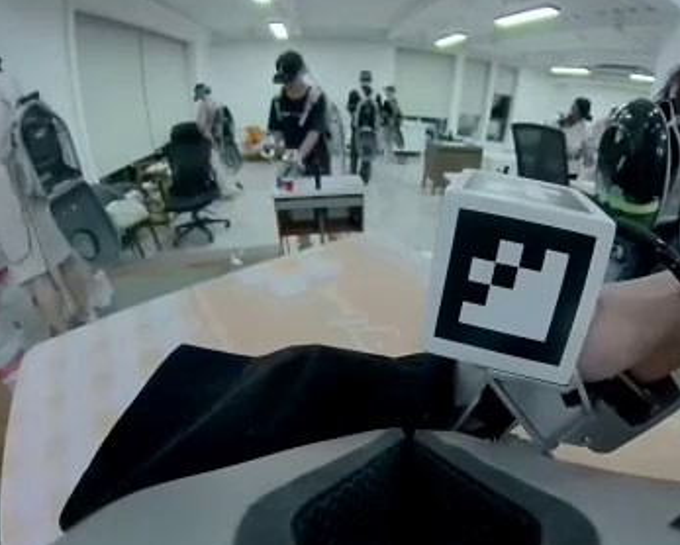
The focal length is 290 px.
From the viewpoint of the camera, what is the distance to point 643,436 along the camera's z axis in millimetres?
190

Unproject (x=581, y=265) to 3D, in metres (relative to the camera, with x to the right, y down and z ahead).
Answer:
(0.084, -0.003, 0.083)

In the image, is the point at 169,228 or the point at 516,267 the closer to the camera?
the point at 516,267

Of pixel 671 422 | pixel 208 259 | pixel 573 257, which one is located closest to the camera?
pixel 573 257

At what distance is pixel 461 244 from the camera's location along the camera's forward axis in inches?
4.04

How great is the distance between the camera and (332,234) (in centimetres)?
220.8

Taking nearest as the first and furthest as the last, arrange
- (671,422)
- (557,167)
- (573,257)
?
1. (573,257)
2. (671,422)
3. (557,167)

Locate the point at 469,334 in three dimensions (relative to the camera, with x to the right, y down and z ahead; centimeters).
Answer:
(4.9, 2.4, 10.5)

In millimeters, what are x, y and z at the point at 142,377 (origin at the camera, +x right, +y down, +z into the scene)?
(-247, 123, 334)

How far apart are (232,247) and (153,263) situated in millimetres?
755

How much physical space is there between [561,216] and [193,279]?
2.59 metres

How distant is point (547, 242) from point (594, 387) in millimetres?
88

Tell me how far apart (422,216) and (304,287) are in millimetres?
3328

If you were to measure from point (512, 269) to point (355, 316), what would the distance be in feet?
1.07

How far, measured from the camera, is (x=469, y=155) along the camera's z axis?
12.977 ft

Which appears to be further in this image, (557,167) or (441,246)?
(557,167)

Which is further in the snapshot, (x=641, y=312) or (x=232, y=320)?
(x=232, y=320)

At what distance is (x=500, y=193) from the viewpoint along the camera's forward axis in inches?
3.98

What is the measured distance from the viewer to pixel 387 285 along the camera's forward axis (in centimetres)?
47.6

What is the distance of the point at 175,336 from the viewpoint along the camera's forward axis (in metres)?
0.39

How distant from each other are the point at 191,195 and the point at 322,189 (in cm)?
188.8

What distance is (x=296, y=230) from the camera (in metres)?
2.12

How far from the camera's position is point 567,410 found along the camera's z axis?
0.09m
